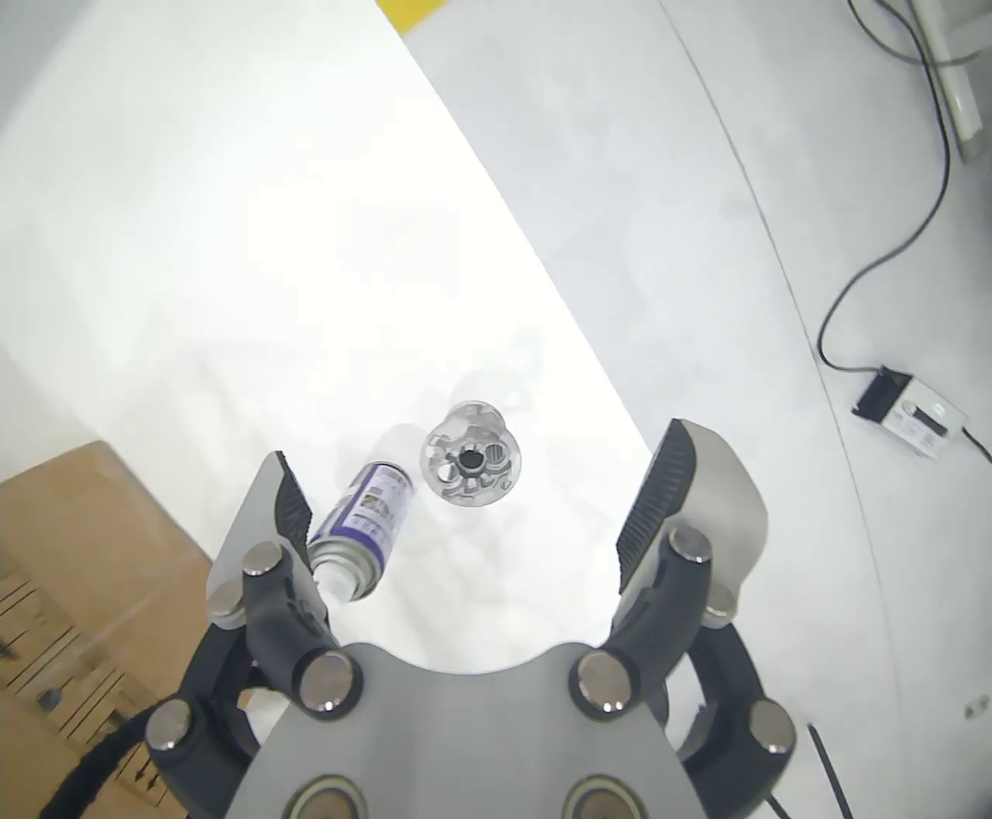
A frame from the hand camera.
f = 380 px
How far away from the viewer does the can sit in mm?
203
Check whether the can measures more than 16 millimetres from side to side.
yes
